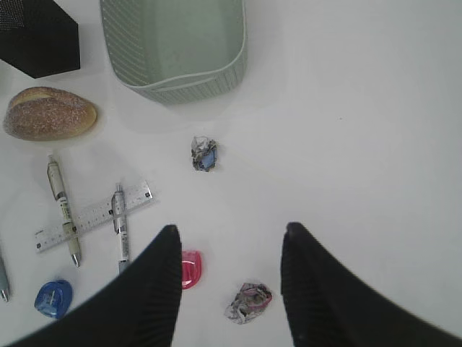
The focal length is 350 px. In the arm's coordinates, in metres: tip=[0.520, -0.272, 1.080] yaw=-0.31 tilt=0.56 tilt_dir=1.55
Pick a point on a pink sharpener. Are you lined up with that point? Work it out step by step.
Pink sharpener: at (190, 268)
Spot straight below the gripper: (269, 208)
Offset right in the image ~ -0.090 m
Offset up in the image ~ -0.067 m
Image right, in the arm's axes = (cos(yaw), sin(yaw)) = (cos(-0.31), sin(-0.31)) = (0.952, -0.305)
Image up, in the arm's axes = (-sin(yaw), cos(yaw)) = (0.305, 0.952)
Move = offset right * image right + offset up * image up = -0.090 * (0.952, -0.305) + (-0.067) * (0.305, 0.952) = (-0.106, -0.036) m
Goal = tip + move = (0.520, -0.272) + (-0.106, -0.036) = (0.414, -0.308) m
Length of the move = sqrt((-0.106)**2 + (-0.036)**2) = 0.112 m
Lined up (within 0.02 m)? 0.112 >= 0.02, so no
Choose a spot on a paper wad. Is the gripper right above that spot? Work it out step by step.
Paper wad: at (247, 301)
Spot straight below the gripper: (269, 208)
Offset right in the image ~ -0.025 m
Offset up in the image ~ -0.097 m
Image right, in the arm's axes = (cos(yaw), sin(yaw)) = (cos(-0.31), sin(-0.31)) = (0.952, -0.305)
Image up, in the arm's axes = (-sin(yaw), cos(yaw)) = (0.305, 0.952)
Move = offset right * image right + offset up * image up = -0.025 * (0.952, -0.305) + (-0.097) * (0.305, 0.952) = (-0.053, -0.085) m
Goal = tip + move = (0.520, -0.272) + (-0.053, -0.085) = (0.467, -0.357) m
Length of the move = sqrt((-0.053)**2 + (-0.085)**2) = 0.100 m
Lined up (within 0.02 m)? 0.100 >= 0.02, so no
